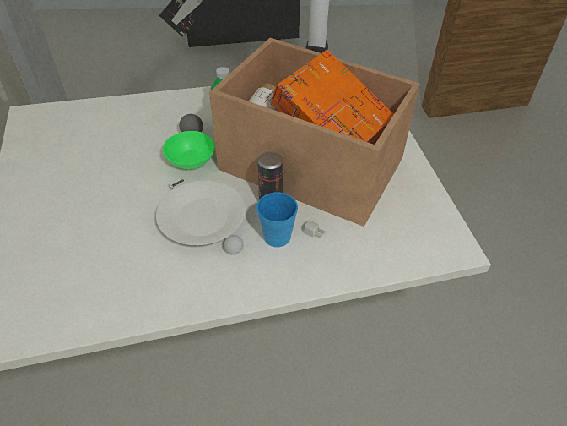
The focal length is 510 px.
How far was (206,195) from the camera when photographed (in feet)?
3.842

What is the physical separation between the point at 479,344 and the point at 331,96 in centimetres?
111.3

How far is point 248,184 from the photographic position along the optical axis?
120.7 centimetres

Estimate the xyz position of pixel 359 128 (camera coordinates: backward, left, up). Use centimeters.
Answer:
(-106.1, -16.0, 17.6)

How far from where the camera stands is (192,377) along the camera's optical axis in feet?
5.409

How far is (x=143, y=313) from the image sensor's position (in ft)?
3.197

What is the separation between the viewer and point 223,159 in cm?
120.4

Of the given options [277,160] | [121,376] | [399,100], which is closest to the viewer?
[277,160]

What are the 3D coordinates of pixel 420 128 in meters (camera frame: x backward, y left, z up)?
(-2.518, -0.686, 0.420)

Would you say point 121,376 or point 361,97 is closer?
point 361,97

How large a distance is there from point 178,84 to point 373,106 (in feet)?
6.092

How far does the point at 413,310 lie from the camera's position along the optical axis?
5.951 ft

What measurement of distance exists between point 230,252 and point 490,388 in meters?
1.082

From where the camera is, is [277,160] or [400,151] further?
[400,151]

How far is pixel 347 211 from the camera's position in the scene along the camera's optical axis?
111.6 cm

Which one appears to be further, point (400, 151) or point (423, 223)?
point (400, 151)

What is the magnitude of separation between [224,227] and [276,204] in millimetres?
126

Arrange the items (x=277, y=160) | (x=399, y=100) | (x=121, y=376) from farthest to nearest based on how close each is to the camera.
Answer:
(x=121, y=376) → (x=399, y=100) → (x=277, y=160)

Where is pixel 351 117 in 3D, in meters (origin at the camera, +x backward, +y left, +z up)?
(-1.068, -0.143, 0.202)

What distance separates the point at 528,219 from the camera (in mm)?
2116

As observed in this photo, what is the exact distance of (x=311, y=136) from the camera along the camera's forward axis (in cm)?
101.9

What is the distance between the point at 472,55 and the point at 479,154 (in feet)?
1.517

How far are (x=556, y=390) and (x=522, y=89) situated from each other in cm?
158.6
